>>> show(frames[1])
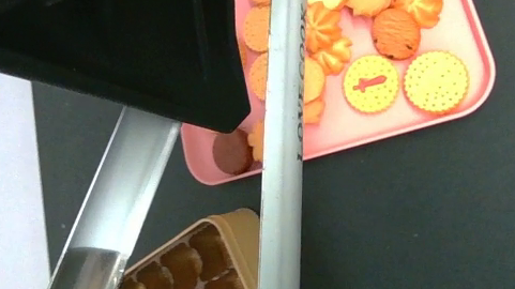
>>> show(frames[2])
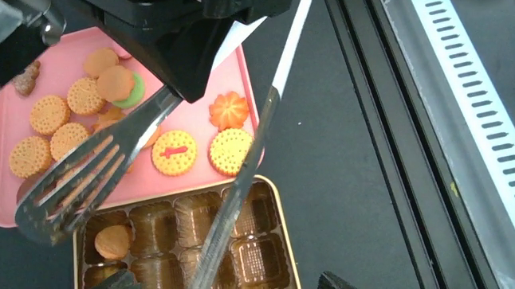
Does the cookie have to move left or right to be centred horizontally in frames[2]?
right
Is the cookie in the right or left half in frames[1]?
right
